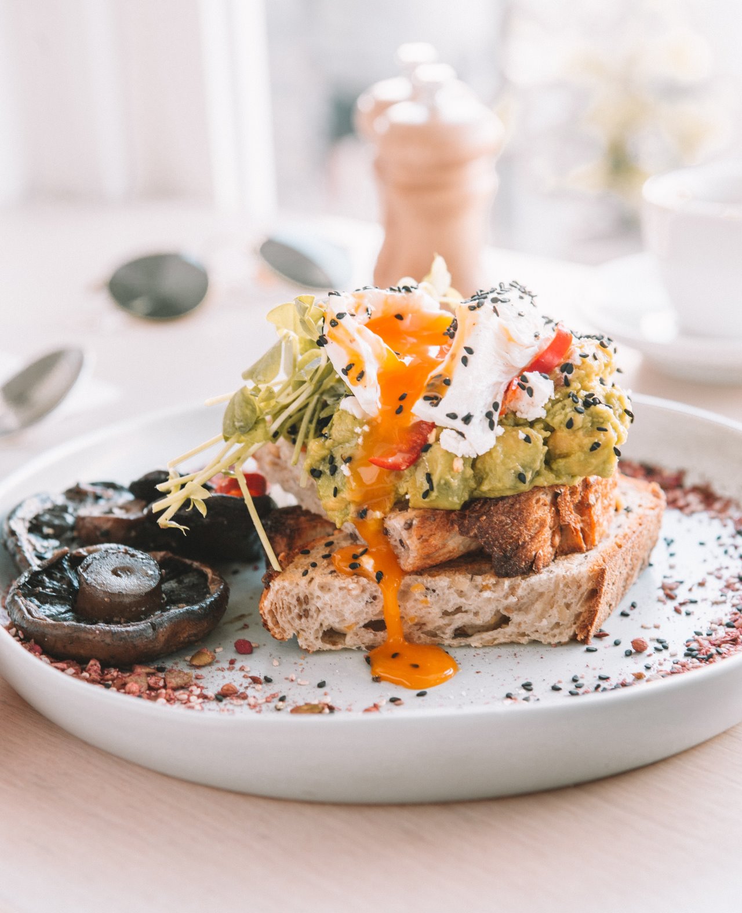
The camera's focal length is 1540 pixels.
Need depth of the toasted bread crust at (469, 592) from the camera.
17.5 inches
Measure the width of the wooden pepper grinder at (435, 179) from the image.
2.0 inches
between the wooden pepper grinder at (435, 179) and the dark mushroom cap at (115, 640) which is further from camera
the wooden pepper grinder
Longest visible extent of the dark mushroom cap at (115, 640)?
2.4 inches
